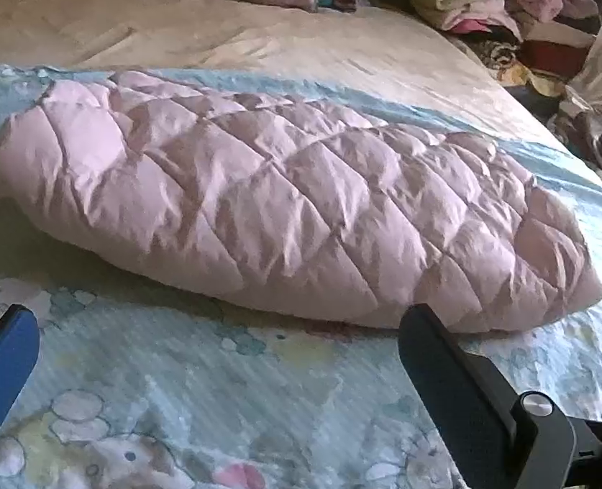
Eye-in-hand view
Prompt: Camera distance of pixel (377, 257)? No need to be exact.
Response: About 328 millimetres

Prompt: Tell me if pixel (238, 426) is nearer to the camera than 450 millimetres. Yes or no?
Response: Yes

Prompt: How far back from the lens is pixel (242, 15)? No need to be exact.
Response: About 1145 millimetres

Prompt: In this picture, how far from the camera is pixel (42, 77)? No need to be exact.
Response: About 551 millimetres

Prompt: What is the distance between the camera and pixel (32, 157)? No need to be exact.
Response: About 256 millimetres

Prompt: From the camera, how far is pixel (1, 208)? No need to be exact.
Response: About 359 millimetres

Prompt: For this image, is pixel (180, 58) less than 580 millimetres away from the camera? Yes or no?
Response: No

